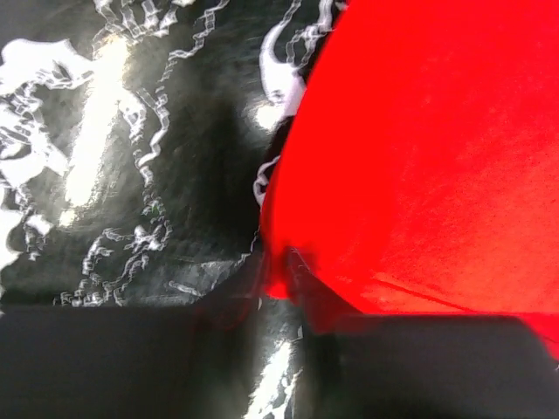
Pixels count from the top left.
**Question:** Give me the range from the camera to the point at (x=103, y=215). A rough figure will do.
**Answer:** 13 centimetres

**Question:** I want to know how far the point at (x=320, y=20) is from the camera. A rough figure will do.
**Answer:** 12 centimetres

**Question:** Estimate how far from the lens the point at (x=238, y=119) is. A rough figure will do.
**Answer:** 13 centimetres

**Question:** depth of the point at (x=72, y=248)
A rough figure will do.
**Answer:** 13 centimetres

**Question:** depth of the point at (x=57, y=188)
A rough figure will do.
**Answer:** 12 centimetres

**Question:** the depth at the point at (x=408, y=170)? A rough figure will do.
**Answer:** 15 centimetres

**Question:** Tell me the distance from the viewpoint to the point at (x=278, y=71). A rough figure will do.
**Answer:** 12 centimetres

